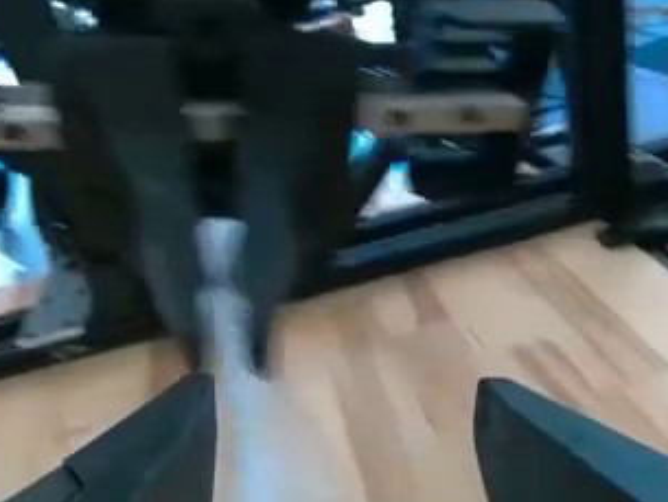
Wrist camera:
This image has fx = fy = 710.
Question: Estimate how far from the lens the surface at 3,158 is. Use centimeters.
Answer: 18.7 centimeters, roughly.

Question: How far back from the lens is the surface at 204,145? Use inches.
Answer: It's about 7.1 inches away.

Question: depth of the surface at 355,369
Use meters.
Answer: Close to 0.446 meters.

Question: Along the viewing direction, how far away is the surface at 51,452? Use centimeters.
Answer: I'd estimate 42.7 centimeters.

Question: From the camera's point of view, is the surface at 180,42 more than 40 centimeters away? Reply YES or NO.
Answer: NO

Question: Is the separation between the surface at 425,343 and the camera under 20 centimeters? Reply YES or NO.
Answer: NO

